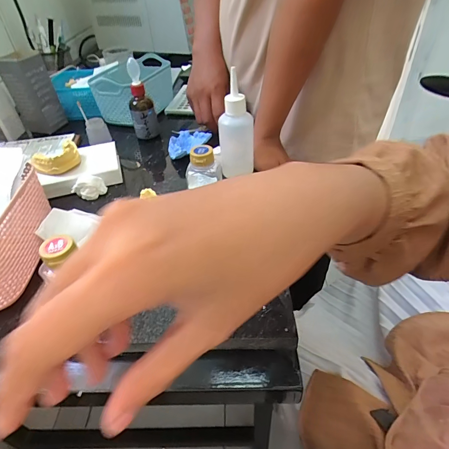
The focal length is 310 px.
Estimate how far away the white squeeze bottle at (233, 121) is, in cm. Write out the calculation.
Edges: (235, 66), (236, 176)
True span ~ 14.6 cm
Span in the image = sqrt((236 - 235)**2 + (176 - 66)**2) = 110 px
Depth = focal length * true span / span in the image = 310 * 14.6 / 110 = 41.1 cm
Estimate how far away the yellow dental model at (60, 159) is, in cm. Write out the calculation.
Edges: (34, 169), (78, 150)
True span ~ 7.0 cm
Span in the image = sqrt((78 - 34)**2 + (169 - 150)**2) = 48 px
Depth = focal length * true span / span in the image = 310 * 7.0 / 48 = 45.2 cm
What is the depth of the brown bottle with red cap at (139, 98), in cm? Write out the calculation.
Edges: (129, 57), (149, 139)
True span ~ 14.8 cm
Span in the image = sqrt((149 - 129)**2 + (139 - 57)**2) = 84 px
Depth = focal length * true span / span in the image = 310 * 14.8 / 84 = 54.6 cm
